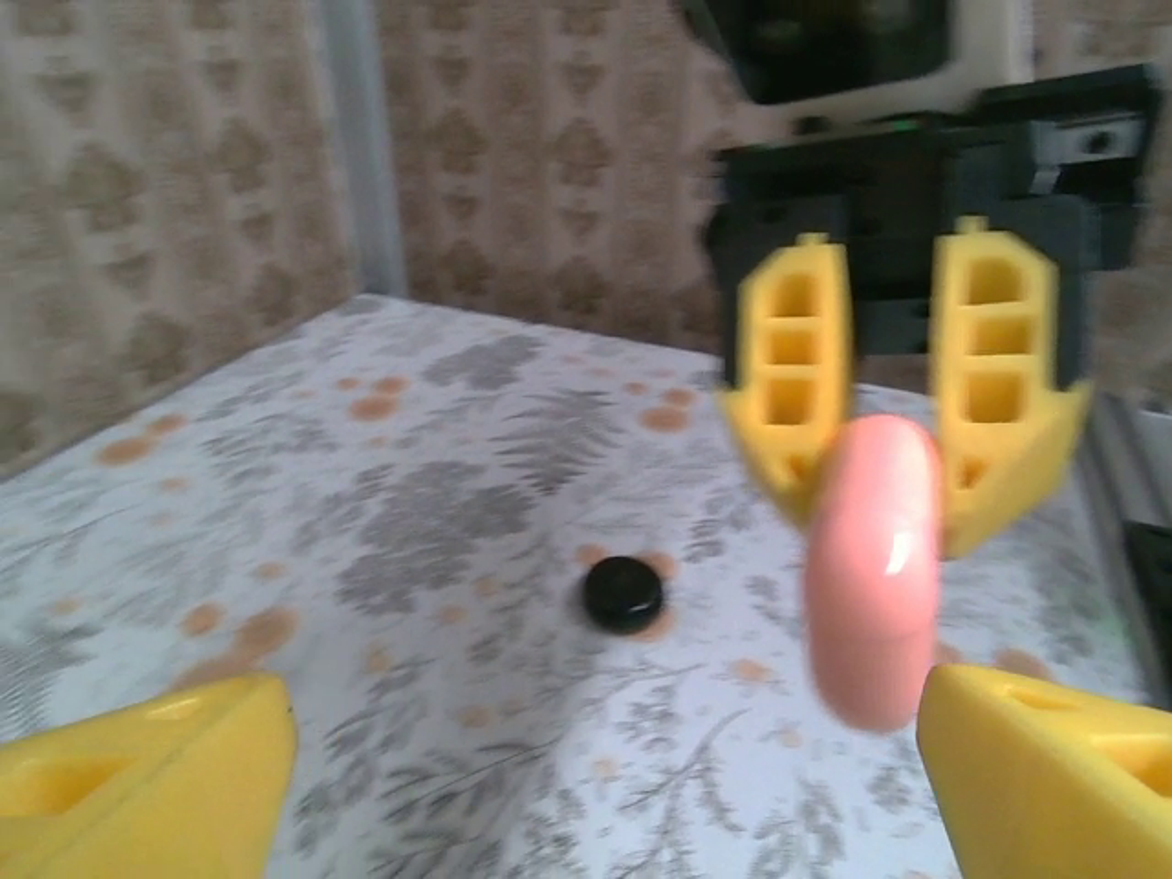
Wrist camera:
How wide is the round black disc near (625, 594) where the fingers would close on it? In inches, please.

1.8 inches

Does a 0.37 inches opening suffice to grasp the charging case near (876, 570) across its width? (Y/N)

N

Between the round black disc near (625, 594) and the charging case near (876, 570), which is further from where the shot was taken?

the round black disc

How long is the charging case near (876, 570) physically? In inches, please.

2.3 inches

